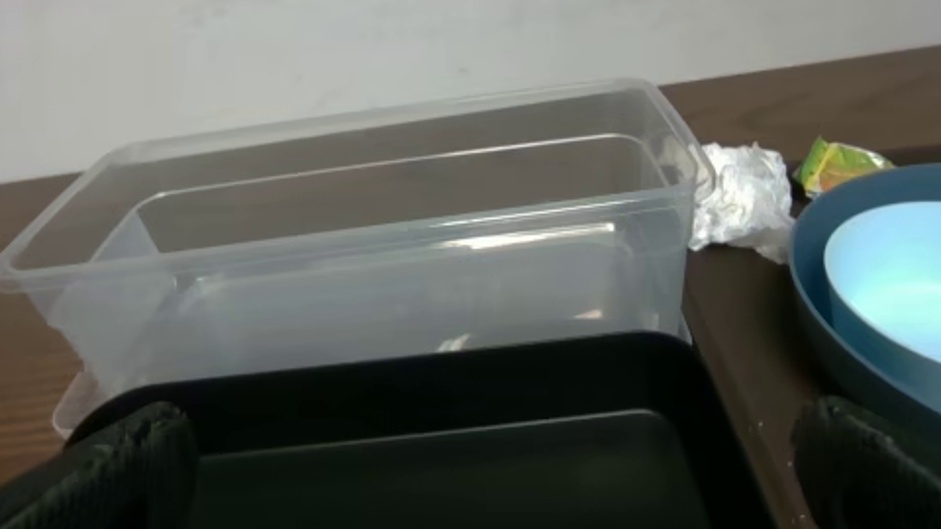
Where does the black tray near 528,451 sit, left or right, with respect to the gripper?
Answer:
right
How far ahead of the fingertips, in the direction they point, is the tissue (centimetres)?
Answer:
27.0
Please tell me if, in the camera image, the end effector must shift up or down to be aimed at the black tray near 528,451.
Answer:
down
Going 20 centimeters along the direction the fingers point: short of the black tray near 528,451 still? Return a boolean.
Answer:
False
